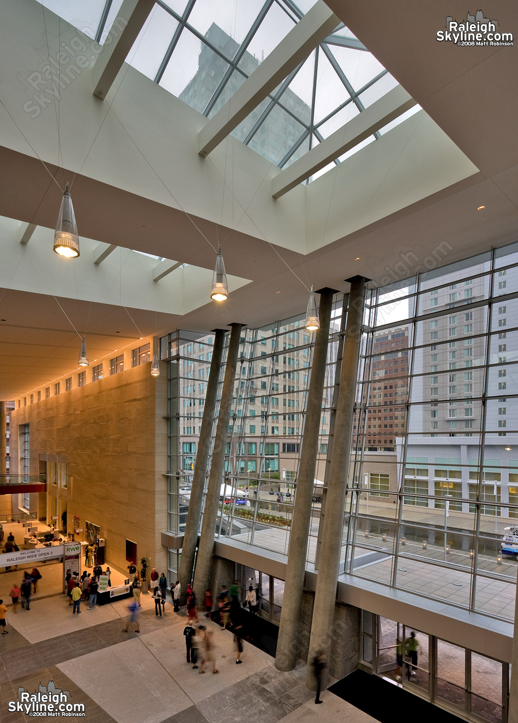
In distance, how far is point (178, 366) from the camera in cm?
1975

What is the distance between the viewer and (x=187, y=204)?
8.76m

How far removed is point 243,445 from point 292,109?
1216 cm

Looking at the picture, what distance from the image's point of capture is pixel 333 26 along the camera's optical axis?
6.35 meters

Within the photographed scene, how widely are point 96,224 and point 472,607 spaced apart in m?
12.0

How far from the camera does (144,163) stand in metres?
8.12

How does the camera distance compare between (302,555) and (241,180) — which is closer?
(241,180)

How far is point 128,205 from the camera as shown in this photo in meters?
8.42

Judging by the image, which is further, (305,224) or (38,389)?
(38,389)

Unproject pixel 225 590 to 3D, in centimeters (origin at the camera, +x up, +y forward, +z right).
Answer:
(-864, 1591, -125)

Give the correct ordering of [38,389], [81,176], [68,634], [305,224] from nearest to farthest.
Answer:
1. [81,176]
2. [305,224]
3. [68,634]
4. [38,389]

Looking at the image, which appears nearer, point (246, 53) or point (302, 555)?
point (246, 53)

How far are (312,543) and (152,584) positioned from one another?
25.1ft

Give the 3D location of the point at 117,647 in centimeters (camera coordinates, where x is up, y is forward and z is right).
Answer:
(-842, 1242, -416)

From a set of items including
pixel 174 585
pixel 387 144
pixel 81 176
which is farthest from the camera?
pixel 174 585

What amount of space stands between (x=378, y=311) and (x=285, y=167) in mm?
5403

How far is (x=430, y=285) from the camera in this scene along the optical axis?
12.4 metres

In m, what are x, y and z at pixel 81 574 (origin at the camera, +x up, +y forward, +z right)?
(-9.58, 18.97, -7.97)

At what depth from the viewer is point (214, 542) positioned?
649 inches

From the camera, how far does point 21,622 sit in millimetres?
14500

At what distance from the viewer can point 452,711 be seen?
376 inches

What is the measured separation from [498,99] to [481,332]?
647cm

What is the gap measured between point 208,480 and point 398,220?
12.7m
